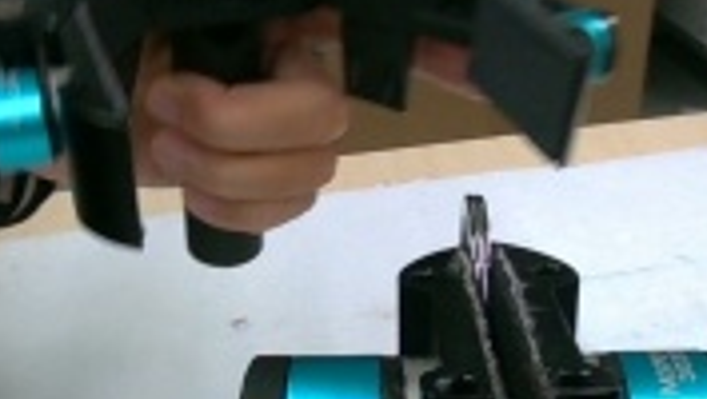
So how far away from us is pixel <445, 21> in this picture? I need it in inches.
Roughly 7 inches
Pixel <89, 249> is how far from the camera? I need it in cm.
Roughly 53 centimetres
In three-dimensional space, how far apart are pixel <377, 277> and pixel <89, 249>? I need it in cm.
Roughly 18 centimetres
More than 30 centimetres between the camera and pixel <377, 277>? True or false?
True
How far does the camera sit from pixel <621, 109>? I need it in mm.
Roughly 2097 millimetres
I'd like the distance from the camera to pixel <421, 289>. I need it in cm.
Roughly 10 centimetres
